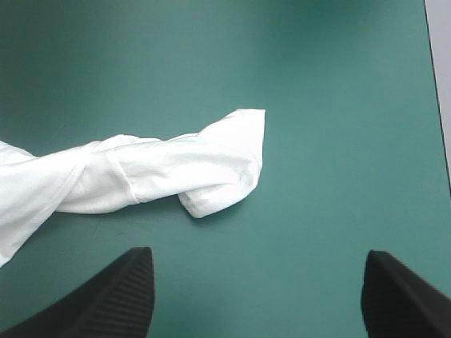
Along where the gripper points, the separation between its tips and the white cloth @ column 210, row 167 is 0.256 m.
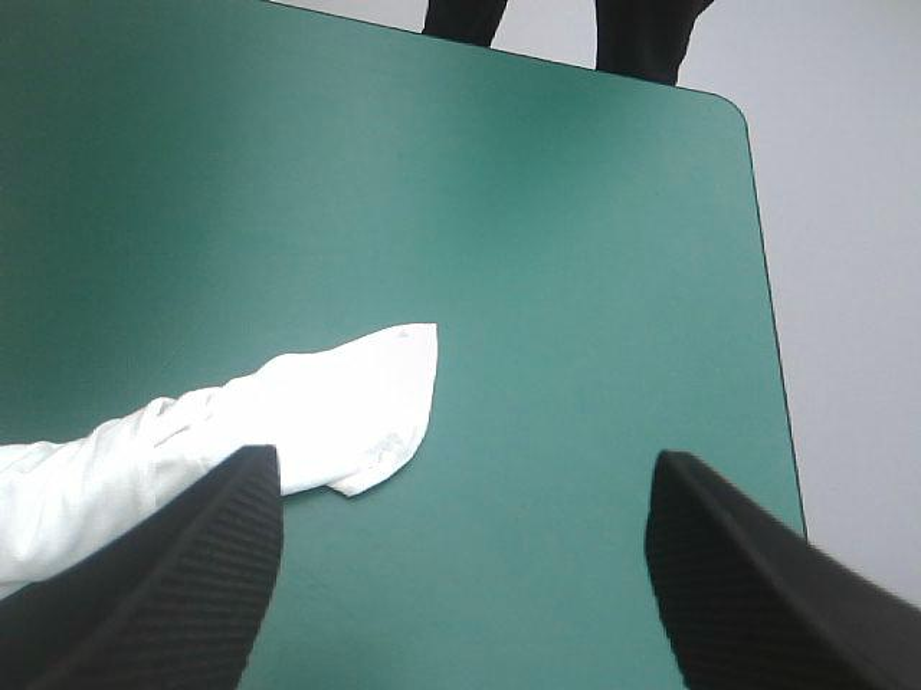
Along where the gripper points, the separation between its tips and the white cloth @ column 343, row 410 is 0.277 m.
